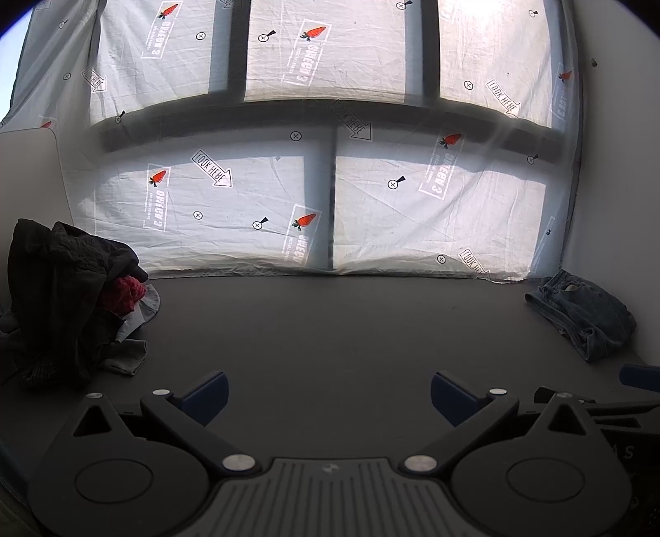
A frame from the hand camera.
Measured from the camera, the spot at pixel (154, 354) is 572 millimetres away.
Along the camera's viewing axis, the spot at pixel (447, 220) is 885 millimetres out.
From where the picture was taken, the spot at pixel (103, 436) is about 60 millimetres away.
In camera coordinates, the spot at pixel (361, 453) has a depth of 406 millimetres.
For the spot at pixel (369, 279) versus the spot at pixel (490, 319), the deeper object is the spot at pixel (369, 279).
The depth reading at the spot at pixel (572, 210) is 836 millimetres.
